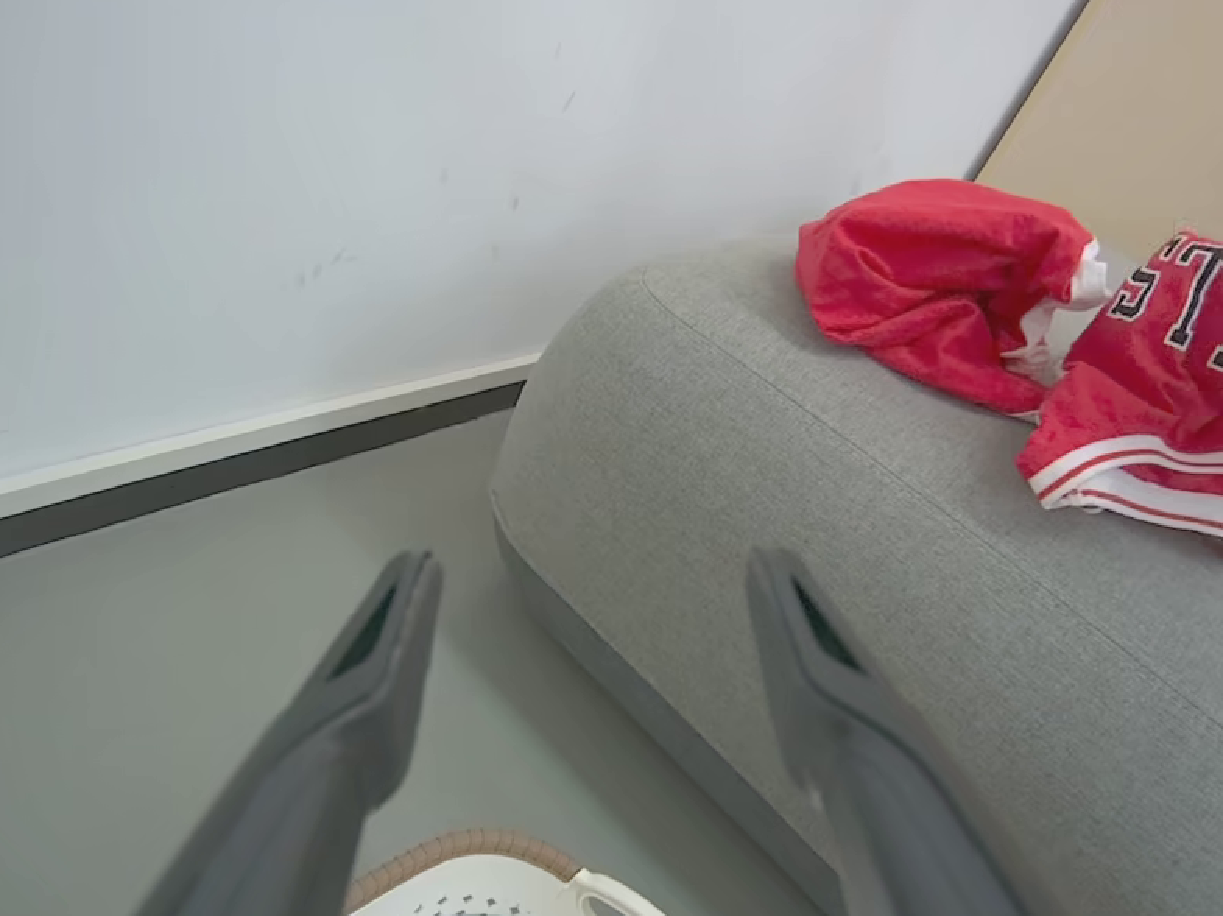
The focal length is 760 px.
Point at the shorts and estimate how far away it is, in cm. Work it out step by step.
Pixel: (927, 284)
Edge pixels: (815, 221), (1049, 320)
Apparent size = sqrt((1049 - 815)^2 + (320 - 221)^2) = 254 px
Actual size ≈ 15.4 cm
Depth = focal length * actual size / apparent size = 760 * 15.4 / 254 = 46.1 cm
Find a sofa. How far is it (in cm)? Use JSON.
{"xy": [932, 634], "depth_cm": 40.4}
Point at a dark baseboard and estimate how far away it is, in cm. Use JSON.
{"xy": [49, 522], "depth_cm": 56.6}
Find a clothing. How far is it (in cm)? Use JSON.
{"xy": [1153, 432], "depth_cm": 38.8}
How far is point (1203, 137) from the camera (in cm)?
119.9
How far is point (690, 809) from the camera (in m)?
0.605
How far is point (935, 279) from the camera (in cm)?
44.0
